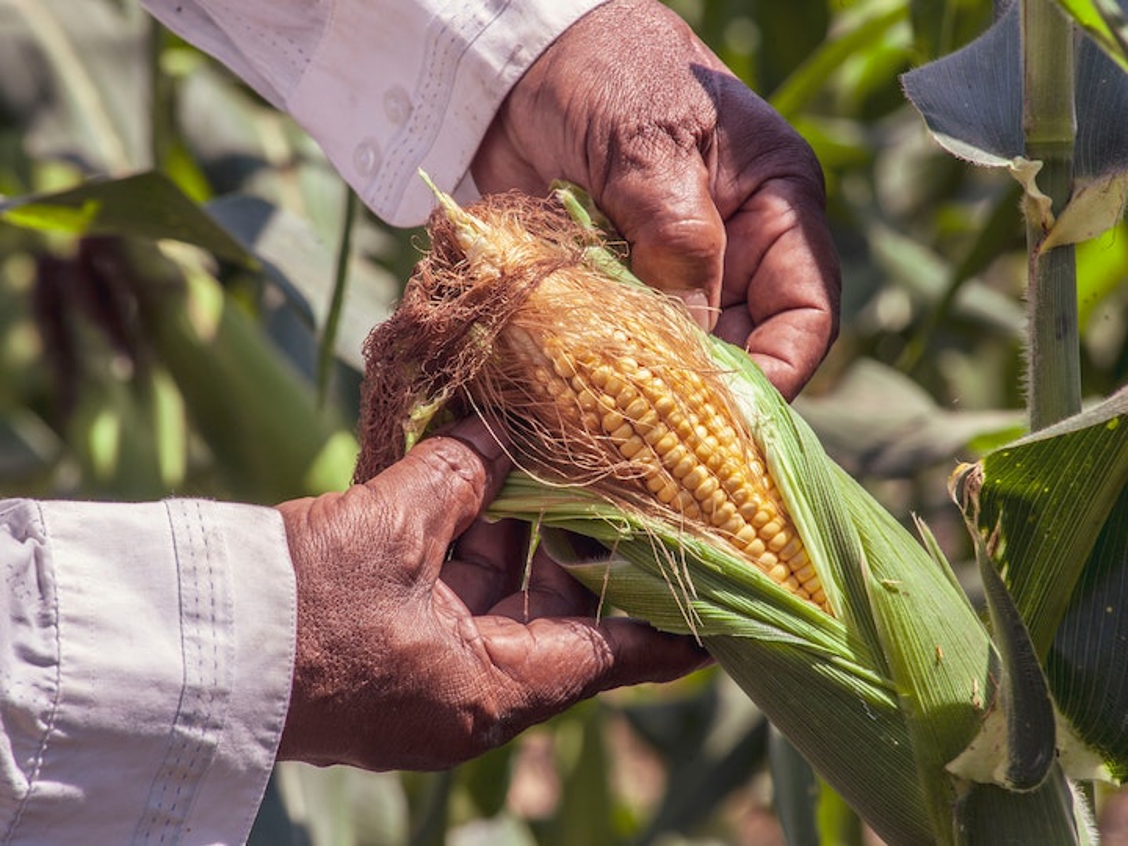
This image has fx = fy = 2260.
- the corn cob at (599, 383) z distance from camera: 0.683 metres.
